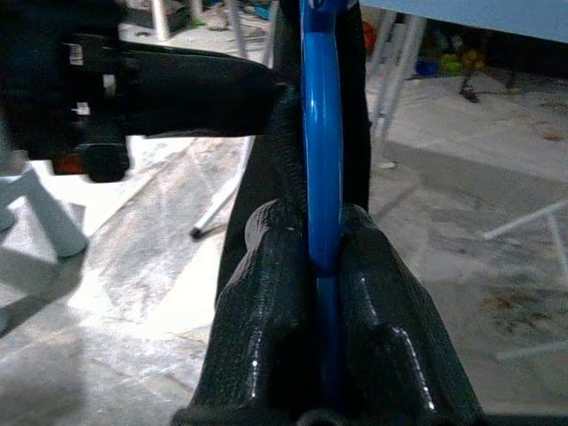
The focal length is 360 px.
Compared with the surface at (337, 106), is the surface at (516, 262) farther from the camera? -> yes
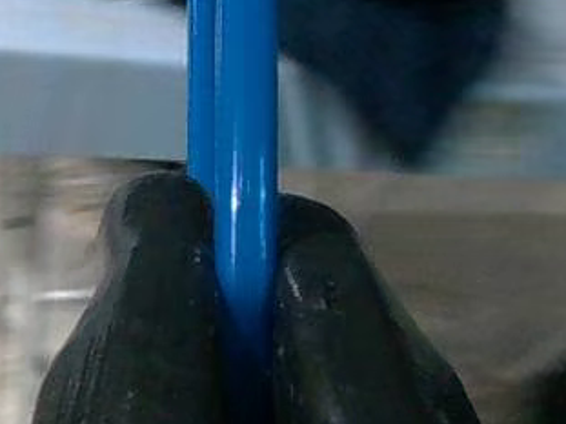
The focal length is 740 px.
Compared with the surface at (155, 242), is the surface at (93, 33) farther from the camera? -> yes
